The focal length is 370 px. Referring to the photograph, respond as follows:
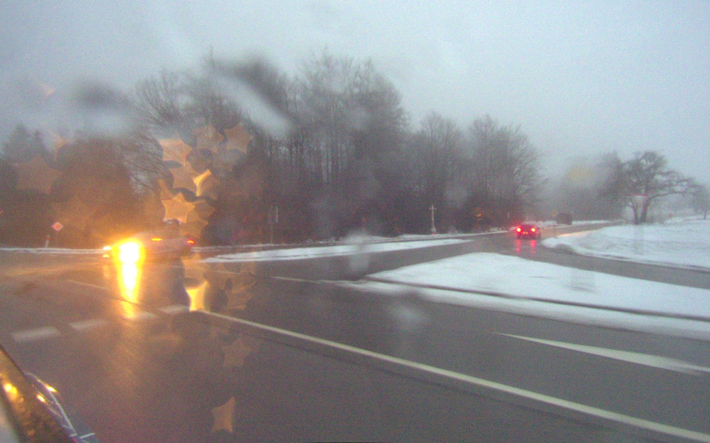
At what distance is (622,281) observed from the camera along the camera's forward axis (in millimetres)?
8329

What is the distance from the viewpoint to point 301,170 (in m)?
38.1

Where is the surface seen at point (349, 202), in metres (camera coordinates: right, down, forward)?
(-0.01, -2.00, 42.61)

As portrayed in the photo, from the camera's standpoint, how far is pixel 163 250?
1733cm

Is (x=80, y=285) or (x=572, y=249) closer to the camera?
(x=80, y=285)

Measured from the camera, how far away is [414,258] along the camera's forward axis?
16255mm

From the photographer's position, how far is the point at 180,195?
154ft

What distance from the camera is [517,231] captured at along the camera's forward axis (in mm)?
36026

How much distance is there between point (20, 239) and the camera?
167 feet

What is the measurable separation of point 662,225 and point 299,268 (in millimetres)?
16307

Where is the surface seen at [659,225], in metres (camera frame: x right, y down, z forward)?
(14.00, 0.24, 16.69)

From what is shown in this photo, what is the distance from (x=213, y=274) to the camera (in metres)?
12.0

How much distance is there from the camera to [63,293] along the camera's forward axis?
27.9ft

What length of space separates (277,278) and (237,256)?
22.7 feet

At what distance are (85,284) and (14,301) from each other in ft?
7.47

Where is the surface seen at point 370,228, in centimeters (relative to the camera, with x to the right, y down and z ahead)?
(252, 98, 4498)

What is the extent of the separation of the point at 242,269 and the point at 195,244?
22.9ft

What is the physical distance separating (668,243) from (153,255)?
25032 mm

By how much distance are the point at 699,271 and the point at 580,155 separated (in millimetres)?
9511

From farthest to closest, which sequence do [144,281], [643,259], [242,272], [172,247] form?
[172,247] > [643,259] > [242,272] > [144,281]

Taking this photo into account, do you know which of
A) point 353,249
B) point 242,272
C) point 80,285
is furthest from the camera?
point 353,249

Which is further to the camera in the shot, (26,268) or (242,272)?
(26,268)

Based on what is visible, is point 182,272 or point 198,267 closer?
point 182,272
